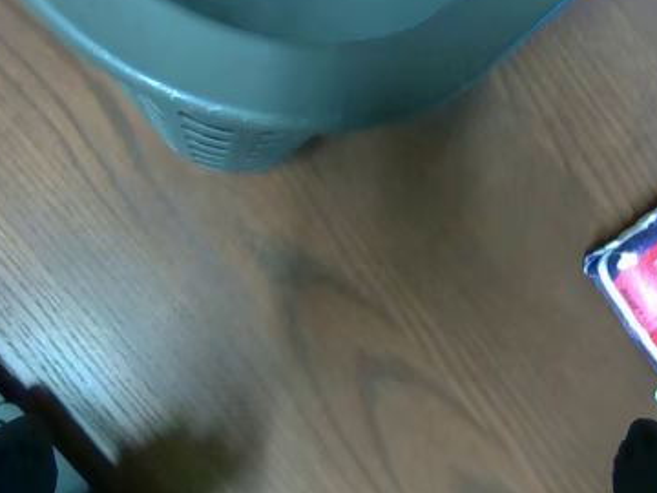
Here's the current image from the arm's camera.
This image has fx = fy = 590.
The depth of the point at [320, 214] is 41.2 cm.
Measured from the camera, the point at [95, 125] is 38.7 cm away.
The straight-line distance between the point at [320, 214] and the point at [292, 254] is 3.4 cm.
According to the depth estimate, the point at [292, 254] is 40.4 cm from the camera.
